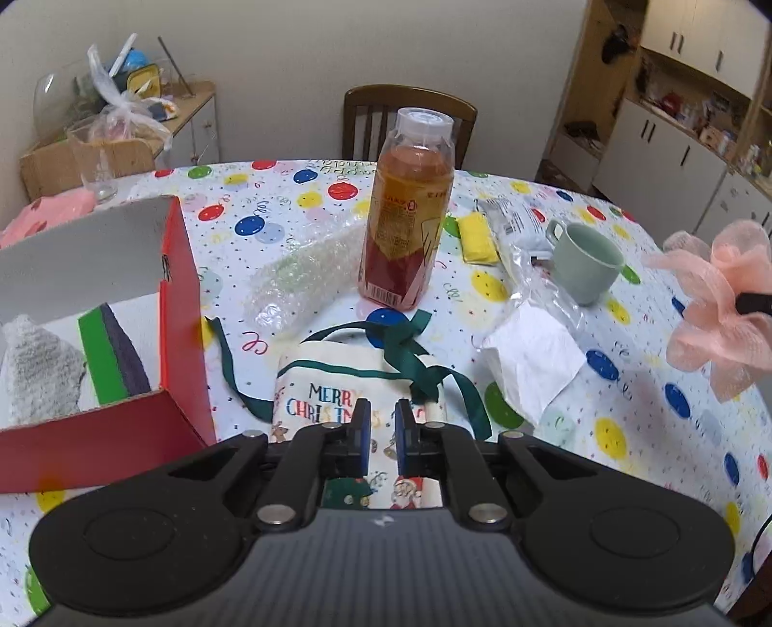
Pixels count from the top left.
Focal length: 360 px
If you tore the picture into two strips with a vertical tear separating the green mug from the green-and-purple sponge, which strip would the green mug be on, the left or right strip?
right
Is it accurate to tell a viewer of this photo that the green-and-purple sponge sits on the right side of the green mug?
no
